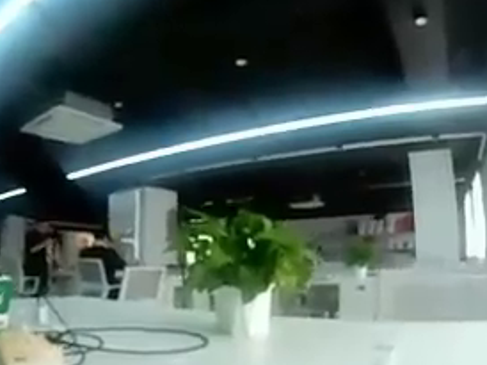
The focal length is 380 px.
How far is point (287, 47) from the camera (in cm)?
272.3
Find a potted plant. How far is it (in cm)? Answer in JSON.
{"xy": [240, 255], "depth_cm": 85.9}
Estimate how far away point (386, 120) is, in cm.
365.1
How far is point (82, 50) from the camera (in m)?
2.819
